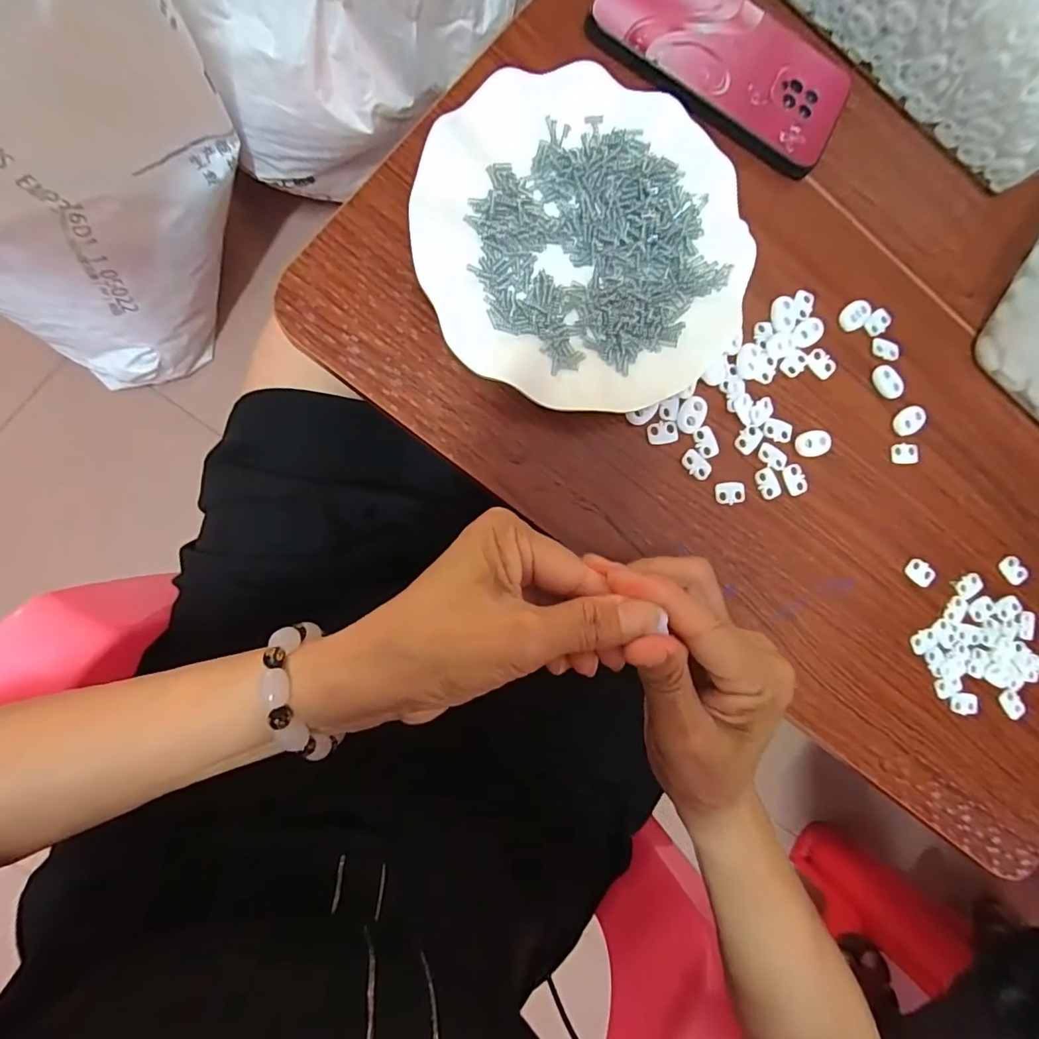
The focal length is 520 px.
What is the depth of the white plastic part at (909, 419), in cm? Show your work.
Opposite edges: (892, 421), (926, 421)
Actual span ≈ 2.2 cm
Apparent span = 926 - 892 = 34 px
Distance = focal length * actual span / apparent span = 520 * 2.2 / 34 = 33.6 cm
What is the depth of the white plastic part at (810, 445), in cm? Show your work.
Opposite edges: (794, 444), (832, 444)
Actual span ≈ 2.3 cm
Apparent span = 832 - 794 = 38 px
Distance = focal length * actual span / apparent span = 520 * 2.3 / 38 = 31.5 cm
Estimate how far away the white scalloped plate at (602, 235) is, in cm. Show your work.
Opposite edges: (580, 60), (580, 412)
Actual span ≈ 19.6 cm
Apparent span = 412 - 60 = 352 px
Distance = focal length * actual span / apparent span = 520 * 19.6 / 352 = 29.0 cm
